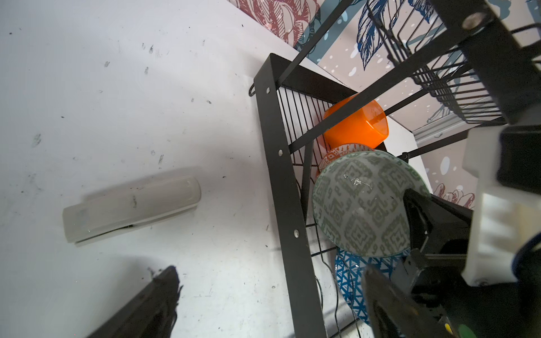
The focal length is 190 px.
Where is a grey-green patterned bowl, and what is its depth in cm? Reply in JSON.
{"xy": [359, 204], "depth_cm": 25.6}
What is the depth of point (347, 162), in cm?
24.0
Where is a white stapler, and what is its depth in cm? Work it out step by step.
Pixel: (131, 204)
Edges: (126, 190), (136, 224)
Apparent span = √((136 − 126)² + (224 − 190)²) = 35 px
Real span ≈ 2.8 cm
Depth = focal length × real span ÷ apparent span = 190 × 2.8 ÷ 35 = 15.2 cm
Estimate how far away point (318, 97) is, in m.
0.415
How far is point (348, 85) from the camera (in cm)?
62.1
